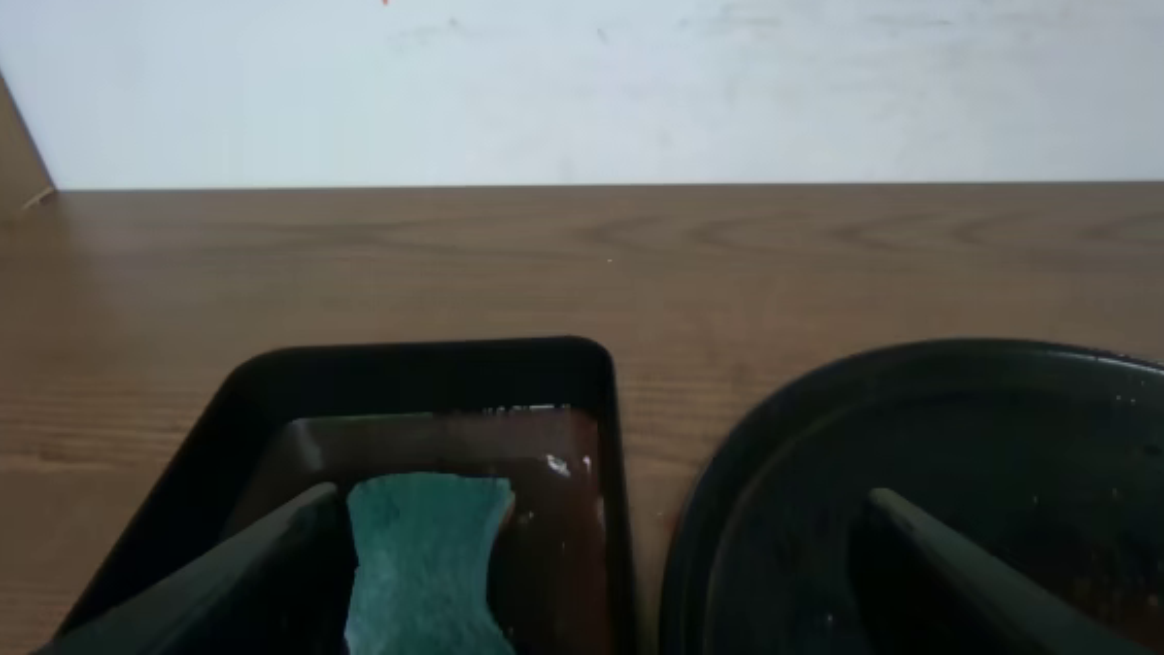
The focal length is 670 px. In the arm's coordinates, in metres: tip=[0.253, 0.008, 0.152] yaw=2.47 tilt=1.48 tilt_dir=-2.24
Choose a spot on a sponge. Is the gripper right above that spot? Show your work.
Sponge: at (425, 518)
Going straight down, the gripper lands: below the picture
Error right in the picture ≈ -0.070 m
Error up in the picture ≈ 0.113 m
Picture right, in the arm's axes = (cos(yaw), sin(yaw)) = (cos(2.47), sin(2.47)) = (-0.783, 0.622)
Picture up, in the arm's axes = (-sin(yaw), cos(yaw)) = (-0.622, -0.783)
Move = error right * picture right + error up * picture up = -0.070 * (-0.783, 0.622) + 0.113 * (-0.622, -0.783) = (-0.015, -0.132) m
New position = tip + move = (0.253, 0.008) + (-0.015, -0.132) = (0.238, -0.124) m
Distance to move = sqrt((-0.015)^2 + (-0.132)^2) = 0.133 m
Lined up (within 0.02 m)? 0.133 >= 0.02, so no
